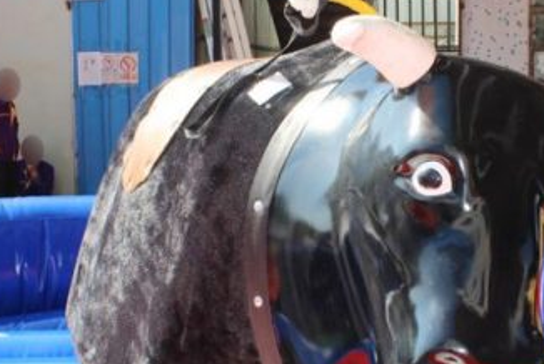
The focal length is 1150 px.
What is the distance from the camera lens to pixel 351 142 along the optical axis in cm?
164

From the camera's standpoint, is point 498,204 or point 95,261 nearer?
point 498,204

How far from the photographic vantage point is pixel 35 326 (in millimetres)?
4331

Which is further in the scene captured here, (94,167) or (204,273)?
(94,167)

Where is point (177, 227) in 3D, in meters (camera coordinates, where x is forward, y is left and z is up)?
(1.78, 0.14, -0.07)

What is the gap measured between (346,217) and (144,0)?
8.06 meters

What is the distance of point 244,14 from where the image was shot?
38.6 ft

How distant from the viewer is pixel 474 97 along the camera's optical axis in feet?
5.18

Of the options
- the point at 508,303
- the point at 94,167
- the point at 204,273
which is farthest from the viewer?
the point at 94,167

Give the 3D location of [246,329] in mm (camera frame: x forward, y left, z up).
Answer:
(1713, 39, -221)

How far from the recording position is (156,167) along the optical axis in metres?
1.88

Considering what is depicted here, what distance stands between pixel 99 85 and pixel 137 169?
7.80 m

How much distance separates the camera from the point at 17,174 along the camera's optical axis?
889 centimetres

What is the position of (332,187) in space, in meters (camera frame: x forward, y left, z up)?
(1.65, -0.09, -0.01)

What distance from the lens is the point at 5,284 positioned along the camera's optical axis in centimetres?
455

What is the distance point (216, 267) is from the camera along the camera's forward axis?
68.3 inches

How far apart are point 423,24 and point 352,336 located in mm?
13306

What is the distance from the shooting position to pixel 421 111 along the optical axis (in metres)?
1.57

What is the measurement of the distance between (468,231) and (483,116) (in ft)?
0.56

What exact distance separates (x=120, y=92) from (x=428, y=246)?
8237 millimetres

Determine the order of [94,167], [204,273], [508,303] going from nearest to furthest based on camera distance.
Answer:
[508,303] → [204,273] → [94,167]

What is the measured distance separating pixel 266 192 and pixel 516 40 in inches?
349

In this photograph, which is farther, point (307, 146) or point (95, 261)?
point (95, 261)
